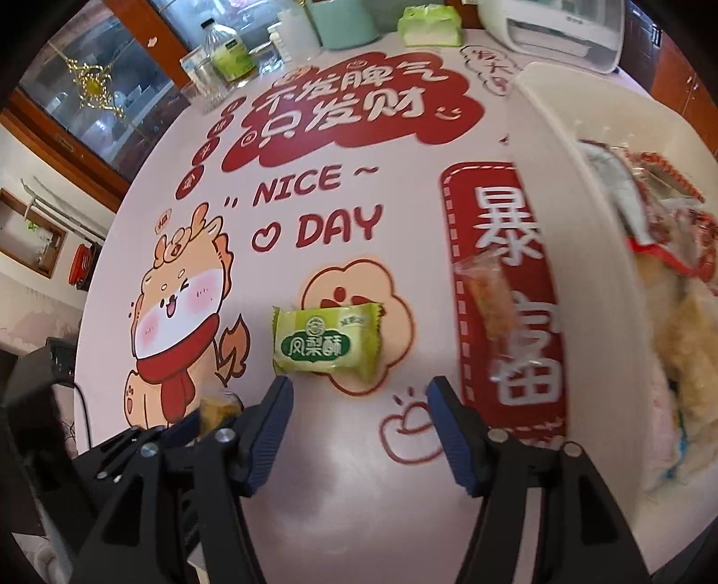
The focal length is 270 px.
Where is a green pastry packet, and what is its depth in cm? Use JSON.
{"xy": [326, 342], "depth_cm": 15.7}
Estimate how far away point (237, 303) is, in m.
0.206
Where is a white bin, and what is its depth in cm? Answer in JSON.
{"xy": [583, 251], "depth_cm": 9.7}
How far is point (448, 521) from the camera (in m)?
0.122
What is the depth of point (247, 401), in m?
0.178
